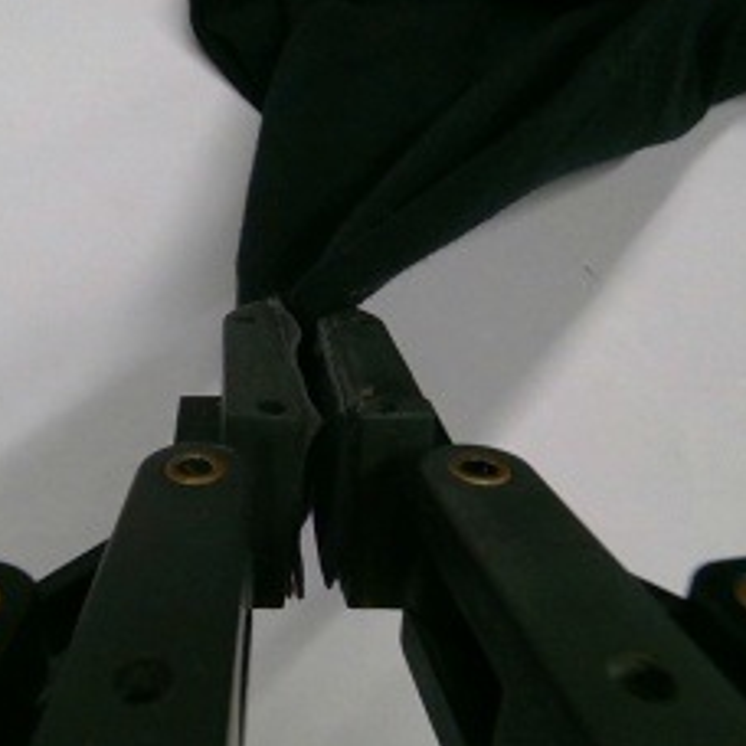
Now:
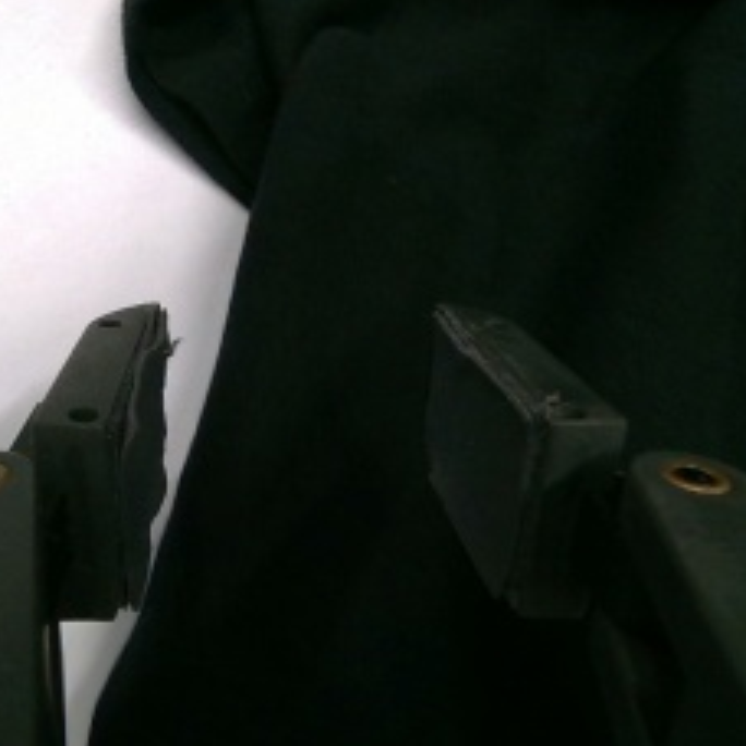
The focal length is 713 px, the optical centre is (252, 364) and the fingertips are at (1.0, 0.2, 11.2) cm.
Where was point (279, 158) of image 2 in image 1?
[284, 87]
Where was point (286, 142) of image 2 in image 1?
[290, 67]
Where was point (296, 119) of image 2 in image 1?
[298, 53]
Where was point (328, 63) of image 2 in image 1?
[325, 22]
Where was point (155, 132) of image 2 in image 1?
[203, 58]
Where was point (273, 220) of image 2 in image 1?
[276, 141]
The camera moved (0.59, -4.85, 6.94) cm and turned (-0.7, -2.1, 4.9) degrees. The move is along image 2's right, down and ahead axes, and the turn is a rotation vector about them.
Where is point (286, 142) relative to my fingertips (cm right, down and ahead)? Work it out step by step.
Match in image 1: (290, 67)
Lens distortion: small
Without the rotation = (290, 67) rotated by (0.7, 2.1, -4.9) degrees = (290, 53)
Disparity in y = 53 - 142 = -89 px
Pixels from centre = 53 - 364 = -311 px
Depth = (focal length * move down - pixels from centre * move ahead) / disparity = (713 * (-4.85) - (-311) * 6.94) / (-89) = (-3458.05 - (-2158.34)) / (-89) = -1299.71 / (-89) = 14.6 cm
Right of the camera = (x - centre x) * depth / focal length = (286 - 252) * 14.6 / 713 = 0.7 cm
Down from the camera = (y - centre y) * depth / focal length = (142 - 364) * 14.6 / 713 = -4.5 cm
From the fingertips = (right, down, depth) - fingertips = (0.7, -4.5, 14.6) - (1.0, 0.2, 11.2) = (-0.3, -4.7, 3.4) cm
Between the fingers? no
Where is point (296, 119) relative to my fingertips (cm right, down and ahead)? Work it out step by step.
Match in image 1: (298, 53)
Lens distortion: small
Without the rotation = (298, 53) rotated by (0.7, 2.1, -4.9) degrees = (297, 38)
Disparity in y = 38 - 119 = -81 px
Pixels from centre = 38 - 364 = -326 px
Depth = (focal length * move down - pixels from centre * move ahead) / disparity = (713 * (-4.85) - (-326) * 6.94) / (-81) = (-3458.05 - (-2262.44)) / (-81) = -1195.61 / (-81) = 14.8 cm
Right of the camera = (x - centre x) * depth / focal length = (296 - 252) * 14.8 / 713 = 0.9 cm
Down from the camera = (y - centre y) * depth / focal length = (119 - 364) * 14.8 / 713 = -5.1 cm
From the fingertips = (right, down, depth) - fingertips = (0.9, -5.1, 14.8) - (1.0, 0.2, 11.2) = (-0.1, -5.3, 3.6) cm
Between the fingers? no
